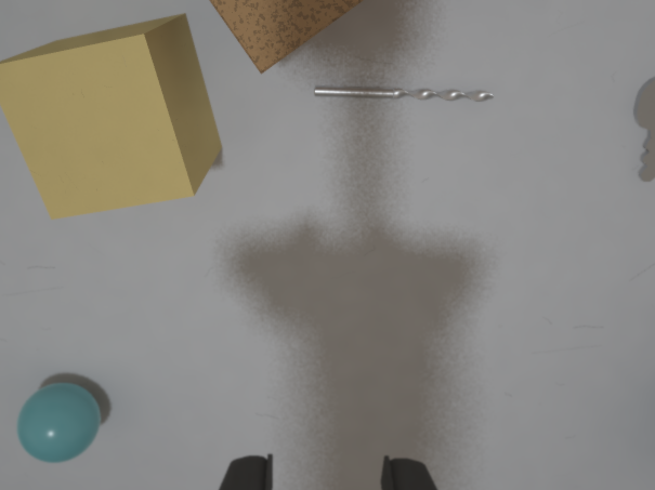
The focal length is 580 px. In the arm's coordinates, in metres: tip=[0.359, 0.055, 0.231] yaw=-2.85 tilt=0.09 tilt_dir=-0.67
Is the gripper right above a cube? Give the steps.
Cube: pixel (110, 117)
Spot straight below the gripper: (335, 163)
Error right in the image ~ -0.073 m
Error up in the image ~ 0.032 m
Image right, in the arm's axes = (cos(yaw), sin(yaw)) = (cos(-2.85), sin(-2.85)) = (-0.958, -0.287)
Image up, in the arm's axes = (-sin(yaw), cos(yaw)) = (0.287, -0.958)
Move = error right * image right + error up * image up = -0.073 * (-0.958, -0.287) + 0.032 * (0.287, -0.958) = (0.079, -0.010) m
Target = tip + move = (0.359, 0.055) + (0.079, -0.010) = (0.438, 0.045) m
Length of the move = sqrt(0.079**2 + (-0.010)**2) = 0.080 m
Lined up (within 0.02 m)? 0.080 >= 0.02, so no
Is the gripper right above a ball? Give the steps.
Ball: pixel (57, 422)
Spot straight below the gripper: (335, 163)
Error right in the image ~ -0.129 m
Error up in the image ~ -0.125 m
Image right, in the arm's axes = (cos(yaw), sin(yaw)) = (cos(-2.85), sin(-2.85)) = (-0.958, -0.287)
Image up, in the arm's axes = (-sin(yaw), cos(yaw)) = (0.287, -0.958)
Move = error right * image right + error up * image up = -0.129 * (-0.958, -0.287) + (-0.125) * (0.287, -0.958) = (0.088, 0.157) m
Target = tip + move = (0.359, 0.055) + (0.088, 0.157) = (0.447, 0.212) m
Length of the move = sqrt(0.088**2 + 0.157**2) = 0.180 m
Lined up (within 0.02 m)? 0.180 >= 0.02, so no
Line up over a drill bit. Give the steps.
Drill bit: pixel (396, 93)
Spot straight below the gripper: (335, 163)
Error right in the image ~ 0.023 m
Error up in the image ~ 0.031 m
Image right, in the arm's axes = (cos(yaw), sin(yaw)) = (cos(-2.85), sin(-2.85)) = (-0.958, -0.287)
Image up, in the arm's axes = (-sin(yaw), cos(yaw)) = (0.287, -0.958)
Move = error right * image right + error up * image up = 0.023 * (-0.958, -0.287) + 0.031 * (0.287, -0.958) = (-0.013, -0.036) m
Target = tip + move = (0.359, 0.055) + (-0.013, -0.036) = (0.346, 0.019) m
Length of the move = sqrt((-0.013)**2 + (-0.036)**2) = 0.038 m
Lined up to begin with (within 0.02 m)? 0.038 >= 0.02, so no
